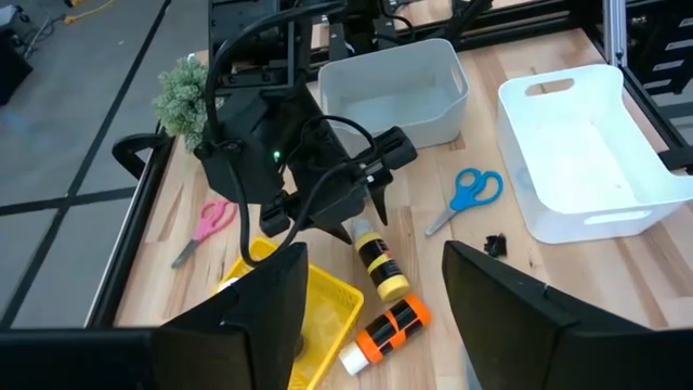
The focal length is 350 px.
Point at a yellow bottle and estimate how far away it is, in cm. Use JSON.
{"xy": [391, 282], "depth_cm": 36.3}
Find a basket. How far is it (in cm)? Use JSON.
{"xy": [332, 298], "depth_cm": 40.2}
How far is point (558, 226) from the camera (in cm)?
35.1
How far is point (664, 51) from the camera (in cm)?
59.8
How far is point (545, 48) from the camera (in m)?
0.564
